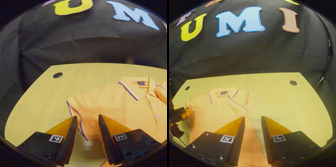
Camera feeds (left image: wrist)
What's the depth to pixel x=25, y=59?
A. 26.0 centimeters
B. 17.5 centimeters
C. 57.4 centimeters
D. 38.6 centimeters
C
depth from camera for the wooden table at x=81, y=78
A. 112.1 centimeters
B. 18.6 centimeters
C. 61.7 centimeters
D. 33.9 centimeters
D
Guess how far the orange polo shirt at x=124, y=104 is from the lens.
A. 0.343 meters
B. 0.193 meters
B
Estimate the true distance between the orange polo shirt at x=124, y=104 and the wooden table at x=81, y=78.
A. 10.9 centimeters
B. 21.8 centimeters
B
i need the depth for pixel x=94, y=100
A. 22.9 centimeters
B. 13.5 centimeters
A
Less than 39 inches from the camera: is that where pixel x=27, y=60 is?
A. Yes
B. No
A
